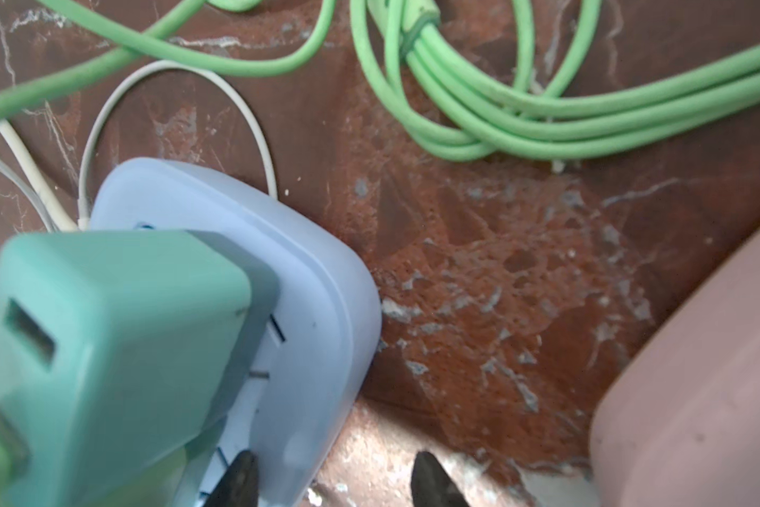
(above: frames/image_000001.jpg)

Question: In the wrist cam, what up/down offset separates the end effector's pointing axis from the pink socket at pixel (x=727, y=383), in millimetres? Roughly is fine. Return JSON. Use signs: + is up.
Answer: {"up_mm": 46}

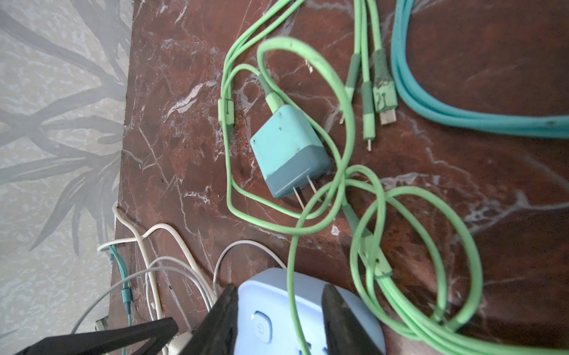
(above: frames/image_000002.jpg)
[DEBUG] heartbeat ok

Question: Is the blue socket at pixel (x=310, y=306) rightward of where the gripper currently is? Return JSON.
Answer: {"result": true}

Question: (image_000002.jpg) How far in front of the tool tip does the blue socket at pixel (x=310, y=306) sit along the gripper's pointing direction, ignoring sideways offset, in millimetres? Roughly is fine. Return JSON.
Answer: {"result_mm": 7}

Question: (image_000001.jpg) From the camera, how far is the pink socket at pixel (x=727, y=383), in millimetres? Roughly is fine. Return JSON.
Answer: {"result_mm": 56}

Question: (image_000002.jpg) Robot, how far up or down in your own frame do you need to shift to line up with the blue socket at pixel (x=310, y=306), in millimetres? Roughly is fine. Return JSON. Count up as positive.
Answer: {"up_mm": -21}

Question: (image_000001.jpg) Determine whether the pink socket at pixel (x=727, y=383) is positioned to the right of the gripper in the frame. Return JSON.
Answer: {"result": true}

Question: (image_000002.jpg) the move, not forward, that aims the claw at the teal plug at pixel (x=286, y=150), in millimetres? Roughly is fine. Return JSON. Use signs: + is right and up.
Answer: {"right_mm": 8, "up_mm": 45}

